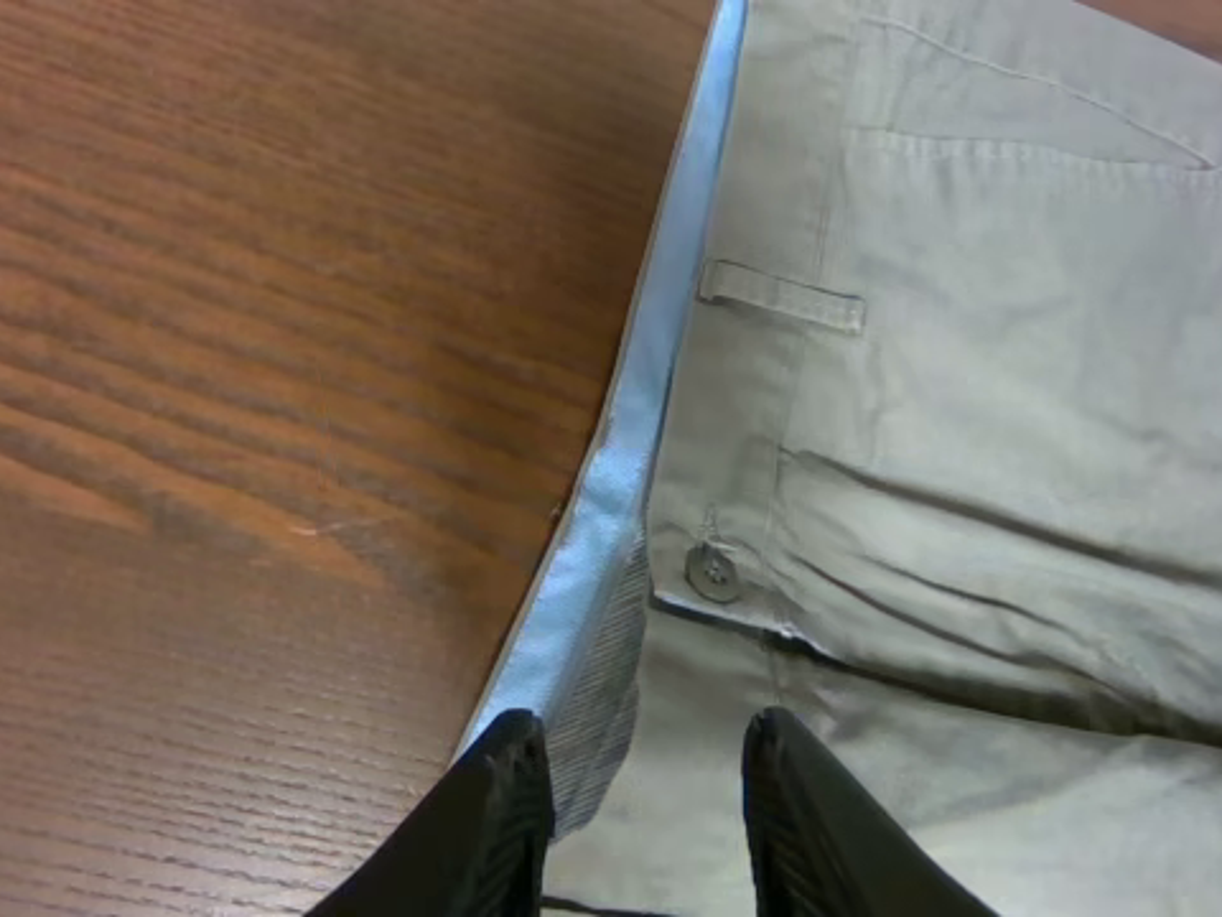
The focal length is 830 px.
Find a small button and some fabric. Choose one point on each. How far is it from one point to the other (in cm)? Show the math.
Small button: pixel (711, 571), depth ~ 23.3 cm
Fabric: pixel (1057, 454), depth ~ 26.5 cm
Gap across the image ~ 11.9 cm
Depth gap = 26.5 - 23.3 = 3.2 cm
Straight-line distance = sqrt(gap across the image**2 + depth gap**2) = sqrt(11.9**2 + 3.2**2) = 12.3 cm
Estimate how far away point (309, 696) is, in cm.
20.6
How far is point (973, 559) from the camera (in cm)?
25.2
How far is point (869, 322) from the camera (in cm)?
25.7
